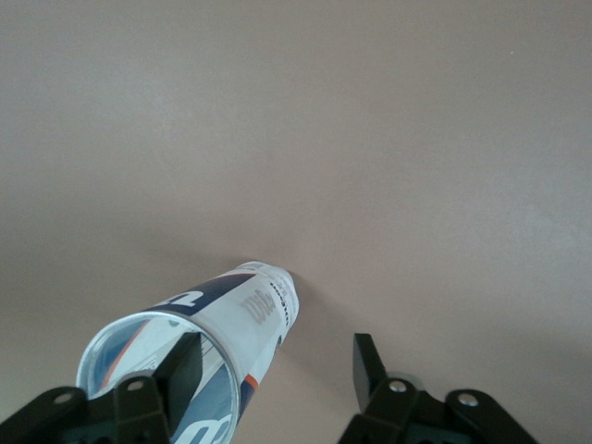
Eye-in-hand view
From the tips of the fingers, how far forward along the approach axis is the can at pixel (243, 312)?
about 3.9 centimetres

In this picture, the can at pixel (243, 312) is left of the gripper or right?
left

